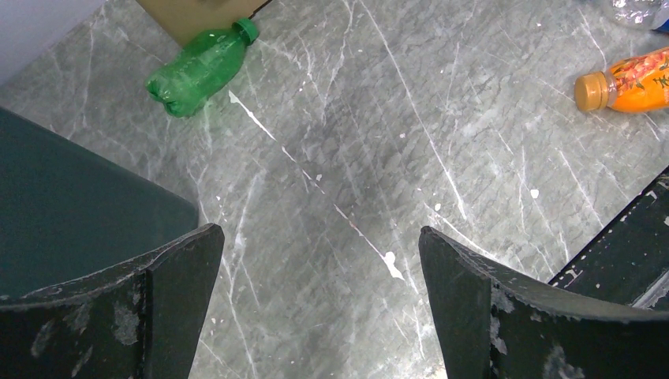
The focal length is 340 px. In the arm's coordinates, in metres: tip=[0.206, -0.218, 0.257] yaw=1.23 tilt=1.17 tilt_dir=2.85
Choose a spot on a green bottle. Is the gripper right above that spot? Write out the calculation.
Green bottle: pixel (191, 78)
Going straight down, the gripper lands at: (351, 267)
Offset right in the picture ≈ -0.190 m
Offset up in the picture ≈ 0.218 m
Picture right, in the arm's axes = (cos(yaw), sin(yaw)) = (cos(1.23), sin(1.23)) = (0.334, 0.942)
Picture up, in the arm's axes = (-sin(yaw), cos(yaw)) = (-0.942, 0.334)
Move = offset right * picture right + offset up * picture up = -0.190 * (0.334, 0.942) + 0.218 * (-0.942, 0.334) = (-0.269, -0.106) m
Goal = tip + move = (0.206, -0.218) + (-0.269, -0.106) = (-0.063, -0.324) m
Distance to move = sqrt((-0.269)^2 + (-0.106)^2) = 0.289 m
Lined up (within 0.02 m)? 0.289 >= 0.02, so no
